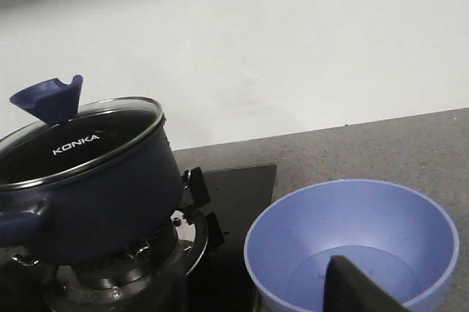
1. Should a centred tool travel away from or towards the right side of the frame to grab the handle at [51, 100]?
Away from
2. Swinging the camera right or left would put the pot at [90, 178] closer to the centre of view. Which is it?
Left
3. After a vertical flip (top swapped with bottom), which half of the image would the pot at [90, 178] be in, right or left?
Left
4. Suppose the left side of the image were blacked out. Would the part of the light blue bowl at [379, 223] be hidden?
No
